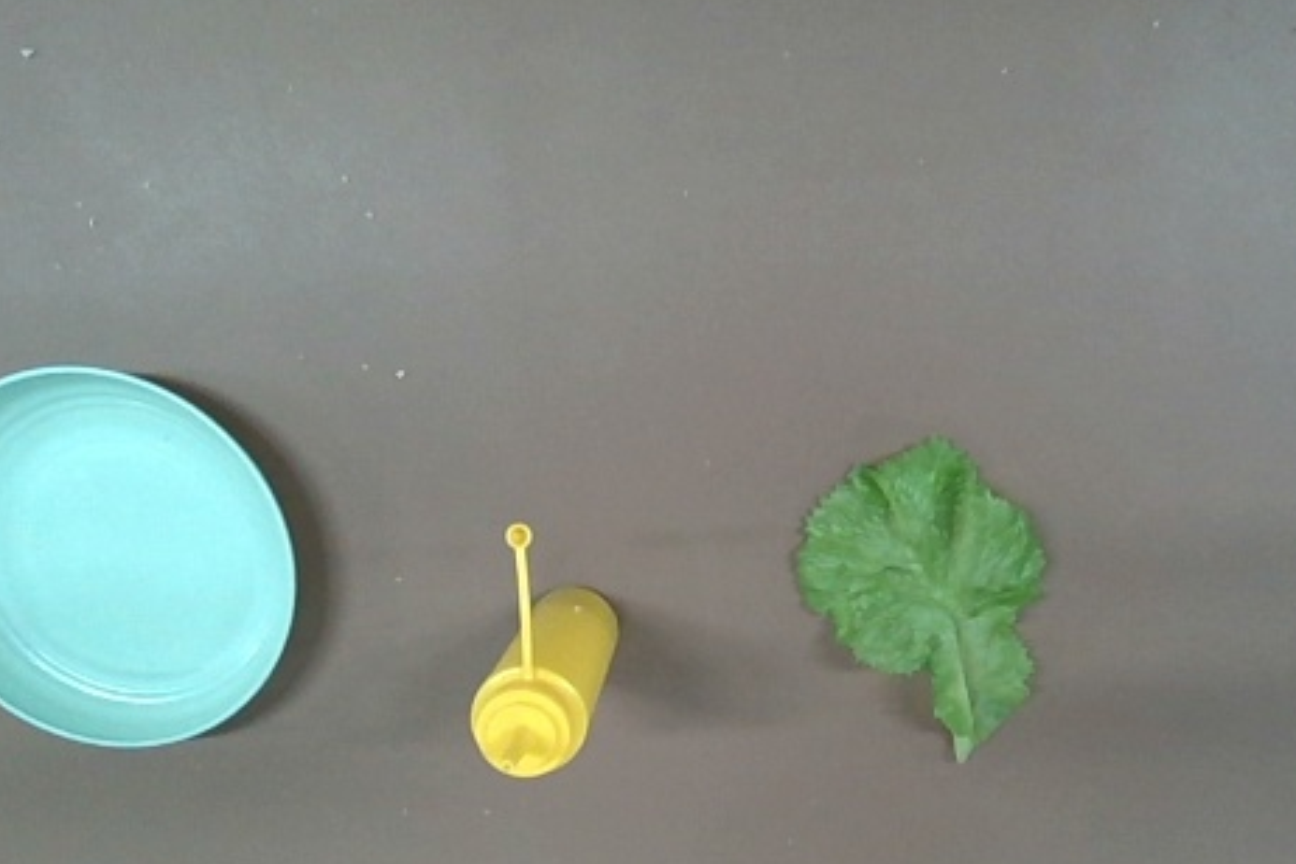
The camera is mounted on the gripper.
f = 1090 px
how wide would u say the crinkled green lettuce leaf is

In reality, the crinkled green lettuce leaf is 143 millimetres wide.

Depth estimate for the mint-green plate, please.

The picture puts the mint-green plate at a depth of 567 millimetres.

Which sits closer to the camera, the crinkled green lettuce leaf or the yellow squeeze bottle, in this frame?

Between the crinkled green lettuce leaf and the yellow squeeze bottle, the one closer to the camera is the yellow squeeze bottle.

